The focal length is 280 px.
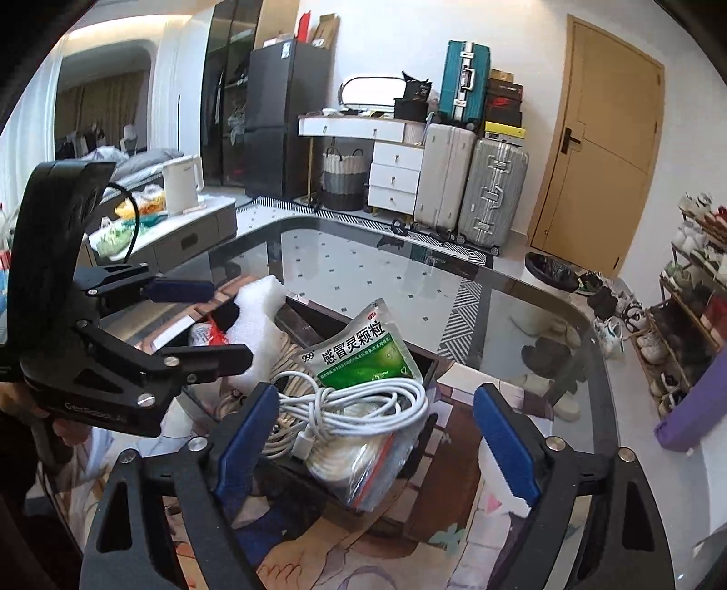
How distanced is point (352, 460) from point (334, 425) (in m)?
0.022

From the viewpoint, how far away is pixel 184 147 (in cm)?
223.0

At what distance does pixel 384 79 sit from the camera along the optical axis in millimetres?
1623

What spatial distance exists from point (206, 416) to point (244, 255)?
386 mm

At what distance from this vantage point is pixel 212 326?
16.8 cm

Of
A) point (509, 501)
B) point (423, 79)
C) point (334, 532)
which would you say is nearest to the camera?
point (334, 532)

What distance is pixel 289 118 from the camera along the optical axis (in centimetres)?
171.8

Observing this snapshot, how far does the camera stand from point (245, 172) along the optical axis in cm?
212.5

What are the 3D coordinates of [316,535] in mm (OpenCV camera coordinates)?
(-42, 153, 144)

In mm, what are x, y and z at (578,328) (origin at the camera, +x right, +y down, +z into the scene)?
(360, 26, 406)

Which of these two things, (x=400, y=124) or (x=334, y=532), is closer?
(x=334, y=532)

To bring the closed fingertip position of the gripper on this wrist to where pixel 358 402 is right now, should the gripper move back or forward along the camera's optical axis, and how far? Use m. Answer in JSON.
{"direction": "forward", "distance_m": 0.029}

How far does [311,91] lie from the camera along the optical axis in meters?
1.726

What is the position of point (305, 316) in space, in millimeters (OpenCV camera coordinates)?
(-60, 1, 226)

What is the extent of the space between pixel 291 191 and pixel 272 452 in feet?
7.831

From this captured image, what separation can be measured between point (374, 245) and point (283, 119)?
195.2 cm

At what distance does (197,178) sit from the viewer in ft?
2.971

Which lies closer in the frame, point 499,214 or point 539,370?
point 539,370

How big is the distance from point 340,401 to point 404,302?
0.256 meters

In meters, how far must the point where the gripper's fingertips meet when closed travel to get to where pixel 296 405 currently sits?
0.058

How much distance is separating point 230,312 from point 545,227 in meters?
2.338

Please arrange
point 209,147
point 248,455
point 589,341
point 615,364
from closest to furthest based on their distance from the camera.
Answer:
point 248,455, point 589,341, point 615,364, point 209,147

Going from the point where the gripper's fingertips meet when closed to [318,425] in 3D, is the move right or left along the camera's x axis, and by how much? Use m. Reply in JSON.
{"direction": "left", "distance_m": 0.034}

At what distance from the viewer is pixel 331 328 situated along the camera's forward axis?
22.0 cm

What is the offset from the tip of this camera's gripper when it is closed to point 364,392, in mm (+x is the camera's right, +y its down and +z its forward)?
(-9, 9, 30)

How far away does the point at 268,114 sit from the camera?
5.617 feet

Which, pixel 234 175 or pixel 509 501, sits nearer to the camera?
pixel 509 501
